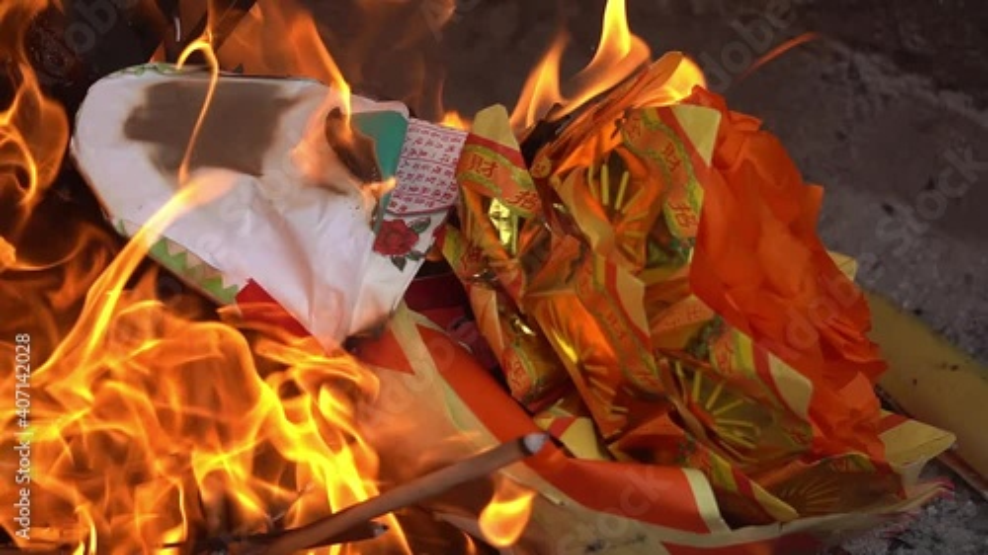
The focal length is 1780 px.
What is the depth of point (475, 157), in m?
0.92
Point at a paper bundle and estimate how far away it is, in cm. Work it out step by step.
Location: (678, 303)
Edge pixels: (481, 113), (892, 504)
Apparent size = √((892 − 481)² + (504 − 113)²) = 567 px
True size ≈ 28.0 cm
Distance from the camera = focal length × true size ÷ apparent size = 1780 × 28.0 ÷ 567 = 87.9 cm
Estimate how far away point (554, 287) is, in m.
0.88
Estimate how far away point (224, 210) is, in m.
0.92
